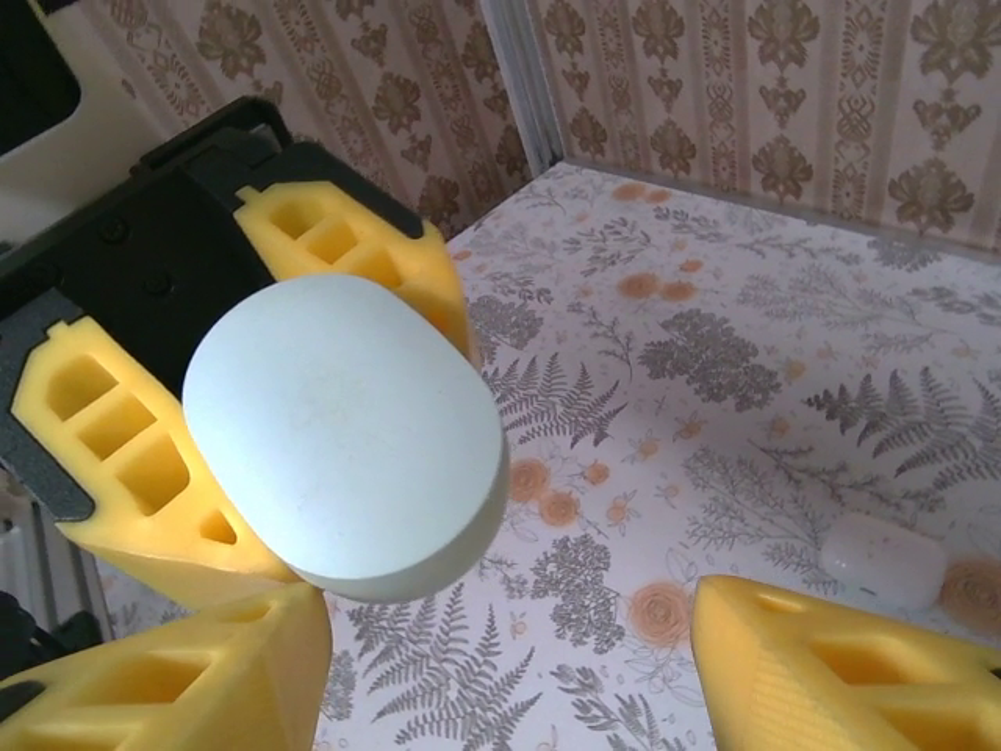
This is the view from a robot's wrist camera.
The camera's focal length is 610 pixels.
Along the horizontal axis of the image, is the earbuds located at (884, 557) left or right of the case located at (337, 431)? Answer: right
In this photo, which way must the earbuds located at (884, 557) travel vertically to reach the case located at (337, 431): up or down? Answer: up
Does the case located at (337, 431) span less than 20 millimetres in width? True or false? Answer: False
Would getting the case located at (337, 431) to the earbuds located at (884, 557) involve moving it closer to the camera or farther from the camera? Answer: farther
